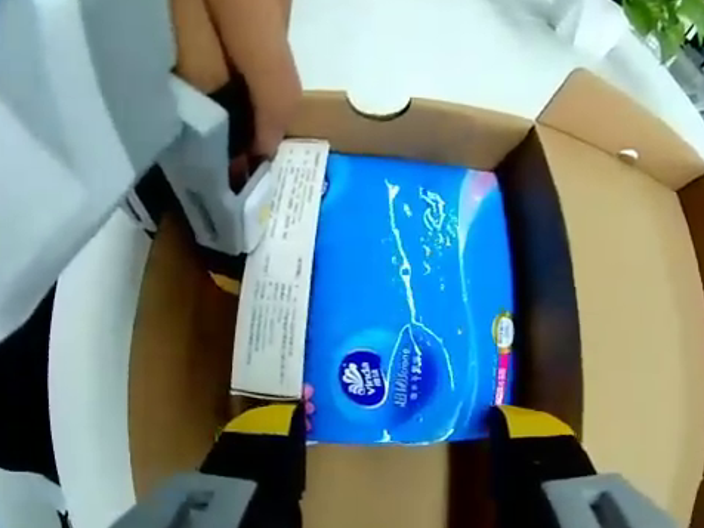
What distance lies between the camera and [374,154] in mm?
151

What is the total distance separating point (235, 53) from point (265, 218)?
0.066m

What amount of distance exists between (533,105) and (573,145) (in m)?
0.190

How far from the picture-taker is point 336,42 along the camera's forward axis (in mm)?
287

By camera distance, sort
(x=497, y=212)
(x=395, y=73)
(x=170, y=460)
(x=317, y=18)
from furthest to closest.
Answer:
(x=317, y=18) > (x=395, y=73) > (x=497, y=212) > (x=170, y=460)

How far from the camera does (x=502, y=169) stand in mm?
149

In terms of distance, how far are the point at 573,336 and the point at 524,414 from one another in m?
0.034

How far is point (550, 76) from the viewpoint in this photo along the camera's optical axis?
0.935 feet

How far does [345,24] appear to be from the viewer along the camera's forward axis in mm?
305

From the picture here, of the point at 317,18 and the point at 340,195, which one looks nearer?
the point at 340,195

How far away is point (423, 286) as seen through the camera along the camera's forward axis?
126 millimetres

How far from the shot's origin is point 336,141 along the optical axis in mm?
146

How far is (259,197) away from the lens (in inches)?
3.94

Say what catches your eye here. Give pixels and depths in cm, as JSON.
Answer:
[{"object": "white carton", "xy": [277, 271], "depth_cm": 12.2}, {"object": "blue tissue pack", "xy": [407, 300], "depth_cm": 12.3}]

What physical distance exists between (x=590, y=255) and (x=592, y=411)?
0.062 m

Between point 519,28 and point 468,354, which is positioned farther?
point 519,28

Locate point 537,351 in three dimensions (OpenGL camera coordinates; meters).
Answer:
(0.077, -0.037, -0.110)

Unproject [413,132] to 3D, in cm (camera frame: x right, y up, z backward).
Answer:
(2.8, 6.3, -13.7)
